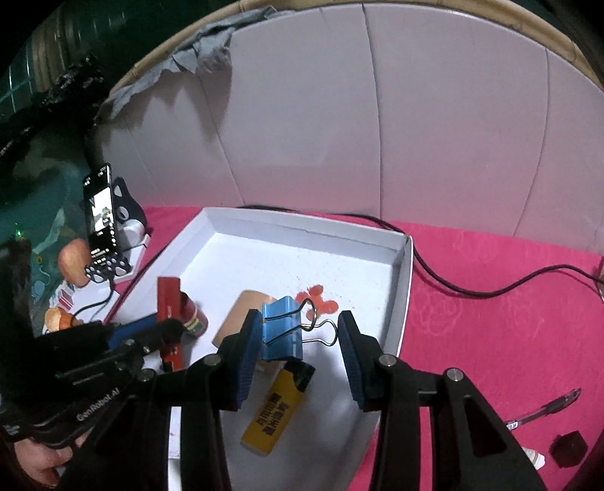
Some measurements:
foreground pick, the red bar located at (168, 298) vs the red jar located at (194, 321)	red bar
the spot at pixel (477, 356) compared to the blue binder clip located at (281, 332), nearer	blue binder clip located at (281, 332)
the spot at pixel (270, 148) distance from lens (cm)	25.3
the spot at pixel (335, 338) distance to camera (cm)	18.1
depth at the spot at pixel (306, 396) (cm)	15.3
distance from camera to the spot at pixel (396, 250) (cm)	20.8
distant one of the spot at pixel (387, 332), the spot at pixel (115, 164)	spot at pixel (115, 164)
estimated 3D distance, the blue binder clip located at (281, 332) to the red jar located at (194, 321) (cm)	12.1
